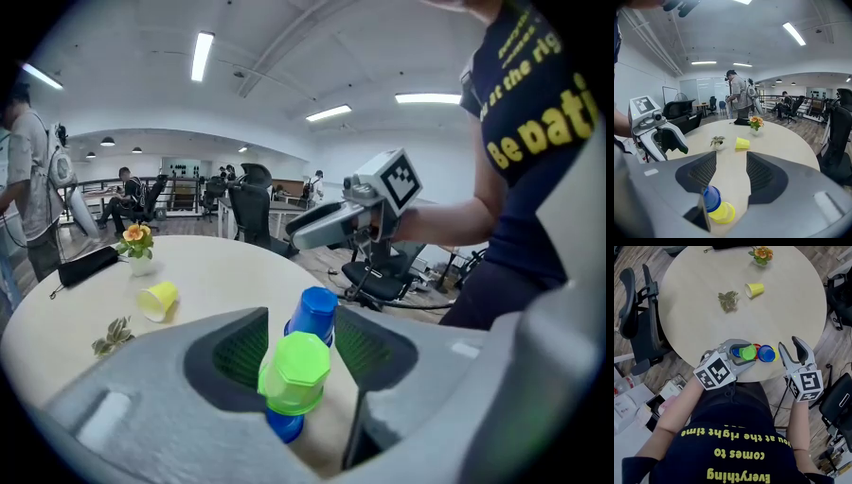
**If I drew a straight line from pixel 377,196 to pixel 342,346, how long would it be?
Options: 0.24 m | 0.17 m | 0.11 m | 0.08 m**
0.17 m

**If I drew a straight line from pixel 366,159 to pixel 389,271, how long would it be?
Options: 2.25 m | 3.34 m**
3.34 m

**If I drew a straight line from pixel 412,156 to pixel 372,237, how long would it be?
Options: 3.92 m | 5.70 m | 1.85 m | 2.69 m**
3.92 m

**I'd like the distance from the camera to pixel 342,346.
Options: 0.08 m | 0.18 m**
0.08 m

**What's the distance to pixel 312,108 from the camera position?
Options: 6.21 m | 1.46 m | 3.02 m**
3.02 m

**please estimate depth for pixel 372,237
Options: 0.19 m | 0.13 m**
0.19 m

